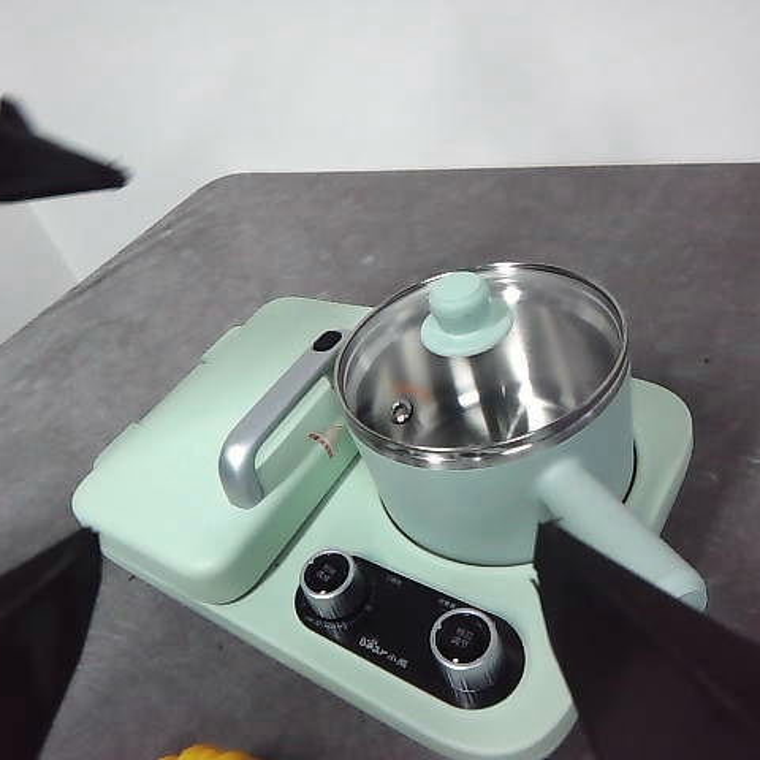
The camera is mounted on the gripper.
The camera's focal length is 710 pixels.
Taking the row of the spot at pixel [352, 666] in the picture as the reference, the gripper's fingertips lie above it.
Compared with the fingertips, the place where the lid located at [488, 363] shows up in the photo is higher.
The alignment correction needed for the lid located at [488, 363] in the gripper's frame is 9 cm to the right and 5 cm down.
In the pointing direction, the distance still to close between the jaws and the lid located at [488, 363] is 24 cm.
